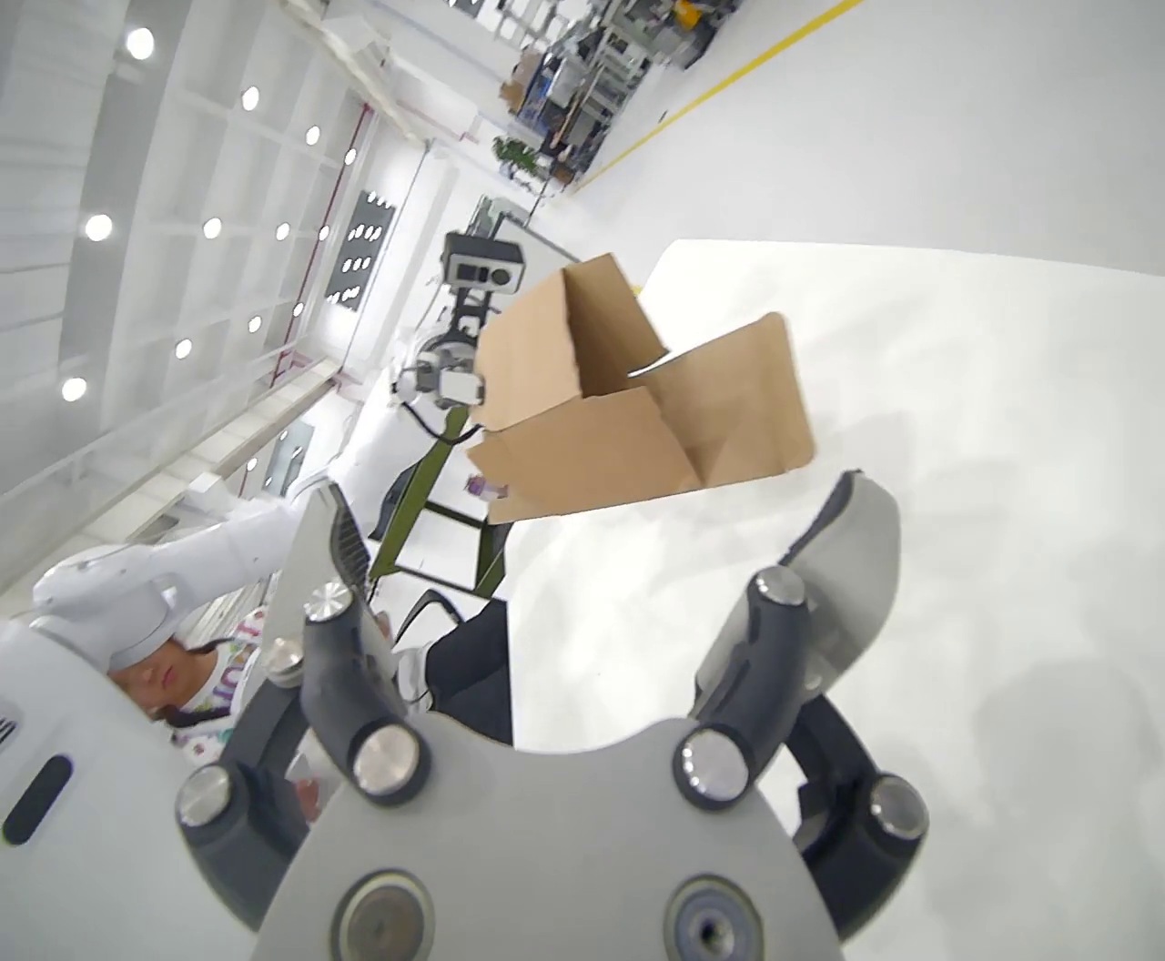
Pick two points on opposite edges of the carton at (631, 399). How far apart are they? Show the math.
Actual size ≈ 15.4 cm
Endpoints: (604, 257), (650, 499)
Apparent size = √((650 - 604)² + (499 - 257)²) = 246 px
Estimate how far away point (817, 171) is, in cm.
130.0
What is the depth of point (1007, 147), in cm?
77.5
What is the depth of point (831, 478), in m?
0.26
